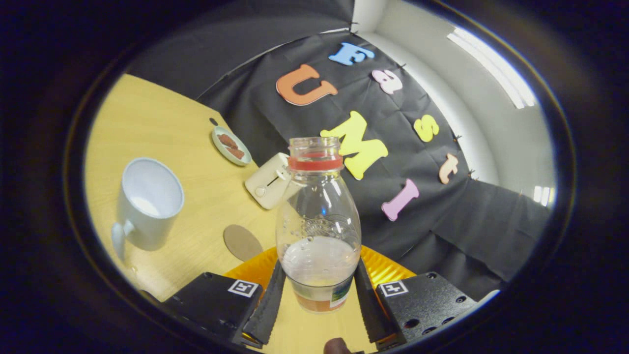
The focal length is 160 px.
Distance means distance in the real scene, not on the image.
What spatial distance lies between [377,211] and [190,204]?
0.874 m

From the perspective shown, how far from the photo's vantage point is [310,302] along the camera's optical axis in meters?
0.105

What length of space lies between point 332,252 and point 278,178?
37.5 cm

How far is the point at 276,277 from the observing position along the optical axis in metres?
0.089

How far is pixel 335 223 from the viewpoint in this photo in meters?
0.090

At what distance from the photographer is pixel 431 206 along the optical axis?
36.81 inches

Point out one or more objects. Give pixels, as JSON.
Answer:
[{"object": "table", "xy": [147, 118]}, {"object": "cup", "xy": [147, 204]}]

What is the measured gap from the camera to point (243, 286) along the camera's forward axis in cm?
6.5

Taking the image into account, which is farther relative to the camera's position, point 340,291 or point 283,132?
point 283,132

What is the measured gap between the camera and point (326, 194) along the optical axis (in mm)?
91

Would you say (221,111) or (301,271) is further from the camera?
(221,111)

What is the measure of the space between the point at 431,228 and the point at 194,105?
1659 mm

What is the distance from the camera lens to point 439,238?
806 mm

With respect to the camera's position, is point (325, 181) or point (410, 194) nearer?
point (325, 181)

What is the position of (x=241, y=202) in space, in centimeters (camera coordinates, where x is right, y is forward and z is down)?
(-21.2, 40.2, 6.1)

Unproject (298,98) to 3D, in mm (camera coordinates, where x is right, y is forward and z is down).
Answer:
(-114, 770, -534)

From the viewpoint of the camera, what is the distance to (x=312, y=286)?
0.093 metres

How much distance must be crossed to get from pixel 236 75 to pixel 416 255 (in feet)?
5.820
